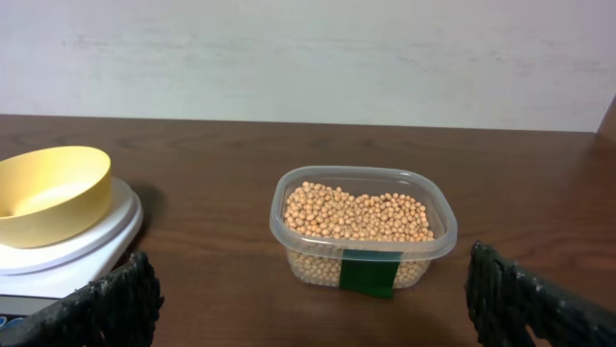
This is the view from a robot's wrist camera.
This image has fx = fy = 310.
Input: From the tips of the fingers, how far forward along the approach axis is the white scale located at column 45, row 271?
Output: I'd say 140 mm.
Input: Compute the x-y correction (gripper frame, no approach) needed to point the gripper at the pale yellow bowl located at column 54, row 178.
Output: The gripper should go 271 mm to the left and 74 mm down.
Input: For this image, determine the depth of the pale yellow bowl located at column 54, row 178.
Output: Close to 332 mm.
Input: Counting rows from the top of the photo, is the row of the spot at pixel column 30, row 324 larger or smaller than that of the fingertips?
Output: The row number is larger for the spot at pixel column 30, row 324.
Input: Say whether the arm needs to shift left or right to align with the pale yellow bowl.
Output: The answer is left.
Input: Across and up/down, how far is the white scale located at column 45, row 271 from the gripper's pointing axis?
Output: To line the gripper up with the white scale located at column 45, row 271 in its own frame, it should move 232 mm to the left and 124 mm down.
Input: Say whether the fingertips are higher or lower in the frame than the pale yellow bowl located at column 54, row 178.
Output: The fingertips are lower in the frame.
